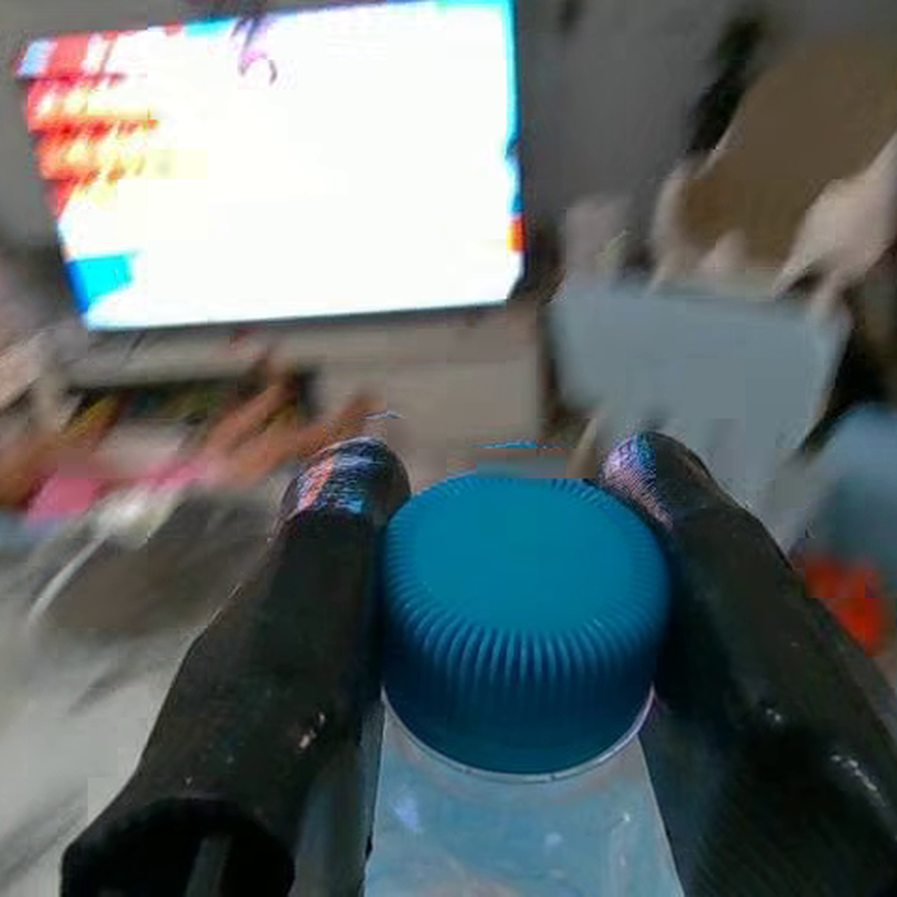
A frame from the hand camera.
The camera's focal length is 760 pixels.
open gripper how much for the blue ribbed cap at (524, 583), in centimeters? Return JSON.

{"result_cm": 2.6}

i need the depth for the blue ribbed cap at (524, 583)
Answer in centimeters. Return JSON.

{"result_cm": 7.2}

